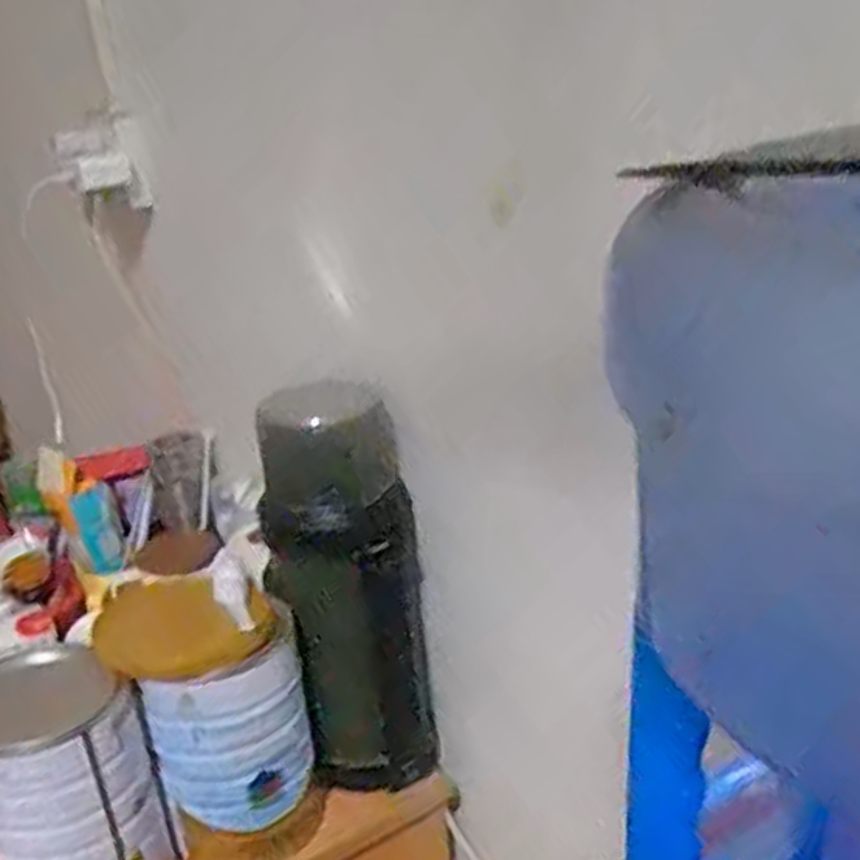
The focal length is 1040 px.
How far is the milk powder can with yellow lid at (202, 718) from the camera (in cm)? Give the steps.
Edges: (141, 578), (270, 829)
Real size ~ 22.2 cm
Size in the image = sqrt((270 - 141)**2 + (829 - 578)**2) = 282 px
Distance = focal length * real size / size in the image = 1040 * 22.2 / 282 = 81.9 cm
